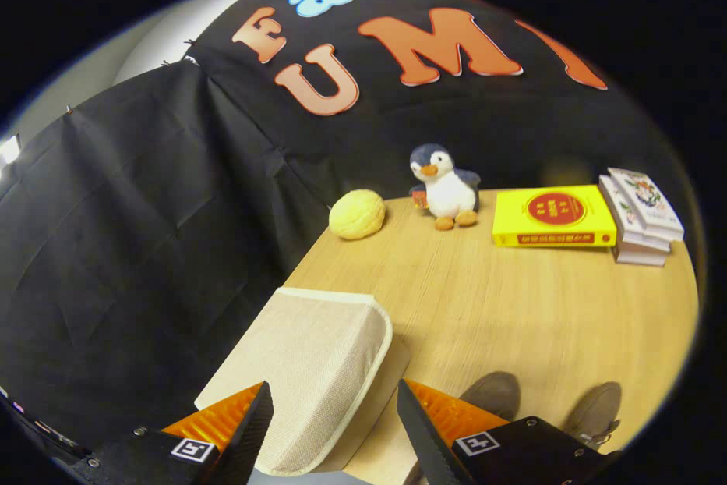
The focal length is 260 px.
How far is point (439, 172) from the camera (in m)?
0.497
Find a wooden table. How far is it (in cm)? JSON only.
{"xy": [525, 310], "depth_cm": 32.2}
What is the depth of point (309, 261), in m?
0.786
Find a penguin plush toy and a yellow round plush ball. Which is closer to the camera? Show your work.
Penguin plush toy: pixel (446, 187), depth ≈ 51.5 cm
Yellow round plush ball: pixel (357, 214), depth ≈ 65.1 cm
Compare the depths: 51.5 < 65.1
Answer: penguin plush toy
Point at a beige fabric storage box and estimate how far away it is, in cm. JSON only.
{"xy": [307, 369], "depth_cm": 25.4}
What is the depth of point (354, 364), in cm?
24.4
